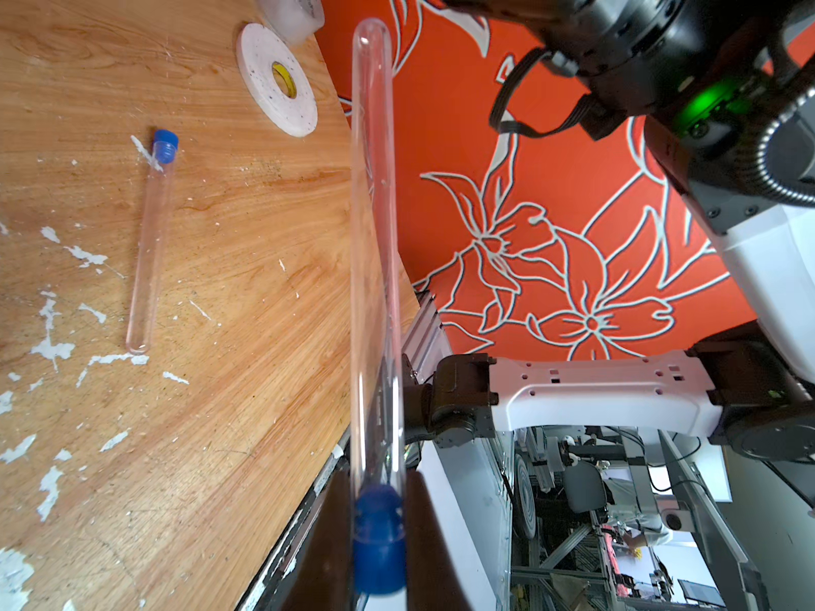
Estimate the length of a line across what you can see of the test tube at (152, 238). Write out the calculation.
Actual span ≈ 15.9 cm
Opposite edges: (138, 354), (167, 130)
Apparent span = sqrt((167 - 138)^2 + (354 - 130)^2) = 226 px
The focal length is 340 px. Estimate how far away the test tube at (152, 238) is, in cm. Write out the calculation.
Distance from the camera = focal length * actual span / apparent span = 340 * 15.9 / 226 = 23.9 cm
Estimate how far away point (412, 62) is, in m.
0.58
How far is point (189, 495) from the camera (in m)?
0.23
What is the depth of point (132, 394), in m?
0.21
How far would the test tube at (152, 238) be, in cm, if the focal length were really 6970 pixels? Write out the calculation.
Distance from the camera = focal length * actual span / apparent span = 6970 * 15.9 / 226 = 490.4 cm
